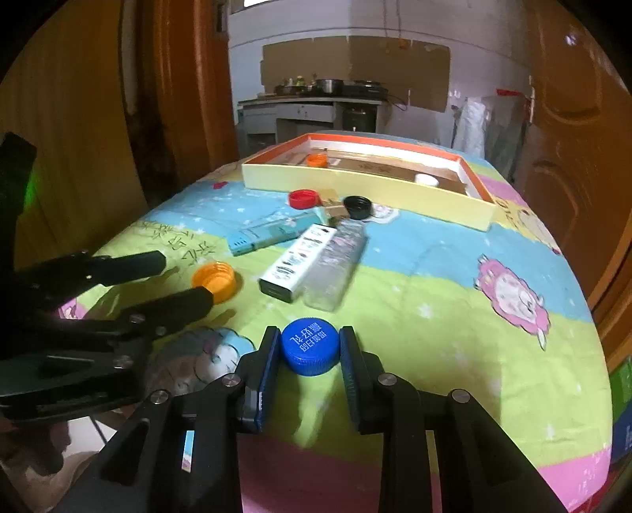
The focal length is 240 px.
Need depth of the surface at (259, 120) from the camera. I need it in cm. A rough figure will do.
approx. 174 cm

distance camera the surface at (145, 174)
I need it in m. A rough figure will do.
approx. 0.26 m

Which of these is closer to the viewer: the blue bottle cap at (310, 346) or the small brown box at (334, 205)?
the blue bottle cap

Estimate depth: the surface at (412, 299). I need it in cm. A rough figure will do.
approx. 15 cm

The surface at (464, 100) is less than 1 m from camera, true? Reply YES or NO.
NO

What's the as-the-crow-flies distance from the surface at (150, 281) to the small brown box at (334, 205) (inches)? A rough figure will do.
approx. 7 in

